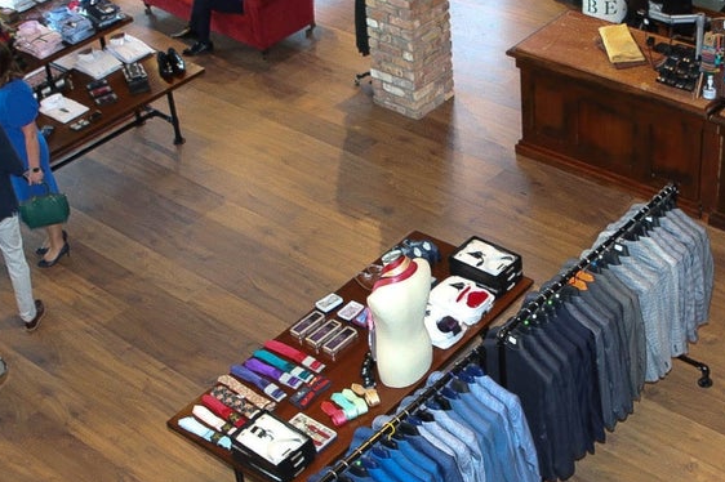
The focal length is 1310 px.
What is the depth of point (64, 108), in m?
8.508
